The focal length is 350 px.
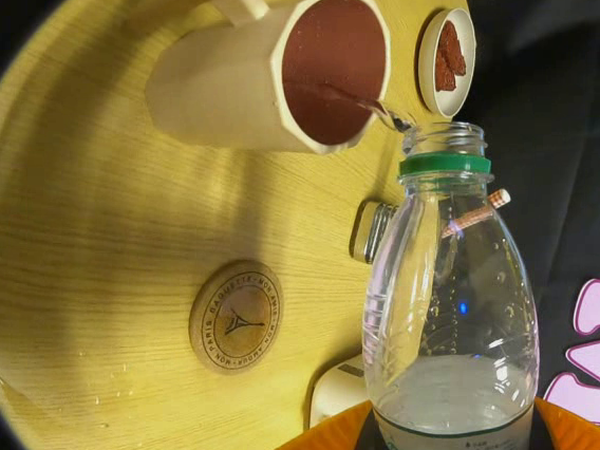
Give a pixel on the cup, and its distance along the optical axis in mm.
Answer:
(270, 76), 100 mm

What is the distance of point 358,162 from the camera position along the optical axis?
0.393 metres

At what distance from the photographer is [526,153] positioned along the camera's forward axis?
1.746 ft

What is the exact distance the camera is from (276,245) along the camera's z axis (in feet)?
1.010

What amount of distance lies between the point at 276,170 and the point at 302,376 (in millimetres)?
235

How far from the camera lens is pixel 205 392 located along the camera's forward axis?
24.4 cm

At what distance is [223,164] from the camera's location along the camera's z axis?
253 mm

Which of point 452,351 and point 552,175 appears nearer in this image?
point 452,351

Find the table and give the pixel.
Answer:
(91, 212)

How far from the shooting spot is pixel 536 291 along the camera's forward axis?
1.585 ft

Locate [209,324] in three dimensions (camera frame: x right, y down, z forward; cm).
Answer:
(-7.3, 7.9, 24.6)

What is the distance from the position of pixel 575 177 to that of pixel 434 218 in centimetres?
58.3

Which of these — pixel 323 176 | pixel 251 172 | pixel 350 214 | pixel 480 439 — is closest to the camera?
pixel 480 439

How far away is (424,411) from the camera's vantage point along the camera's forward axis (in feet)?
0.281

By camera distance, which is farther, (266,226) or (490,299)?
(266,226)

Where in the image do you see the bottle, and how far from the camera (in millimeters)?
(450,329), 86 millimeters

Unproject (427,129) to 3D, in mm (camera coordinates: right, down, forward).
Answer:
(38, -36, 103)

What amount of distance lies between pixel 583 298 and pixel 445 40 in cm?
56.0

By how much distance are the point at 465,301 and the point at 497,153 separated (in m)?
0.604

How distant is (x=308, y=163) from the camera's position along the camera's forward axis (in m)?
0.330
